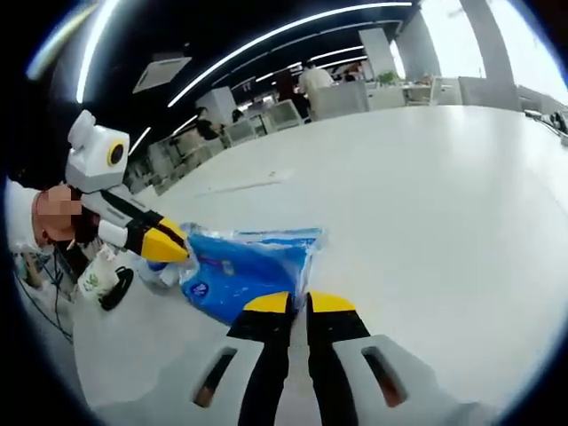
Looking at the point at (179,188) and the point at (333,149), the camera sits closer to the point at (333,149).
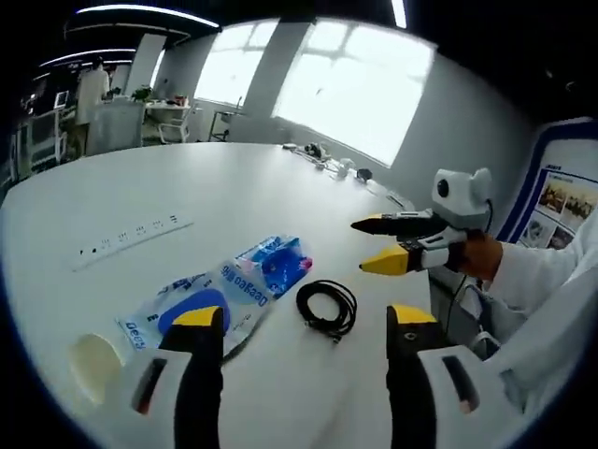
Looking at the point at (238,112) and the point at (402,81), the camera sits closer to the point at (402,81).
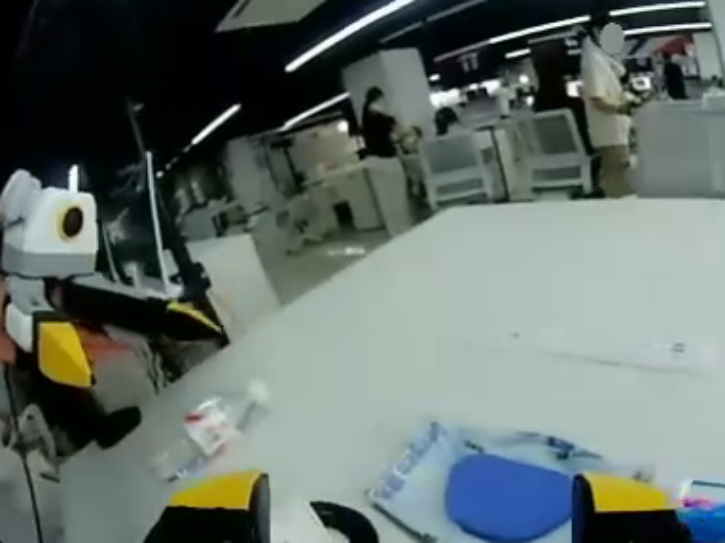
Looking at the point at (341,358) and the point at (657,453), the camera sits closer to the point at (657,453).
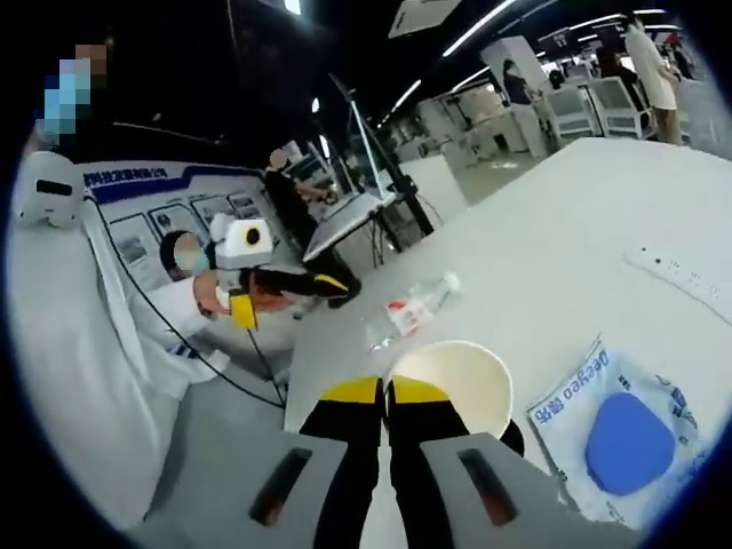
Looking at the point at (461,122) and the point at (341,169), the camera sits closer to the point at (341,169).
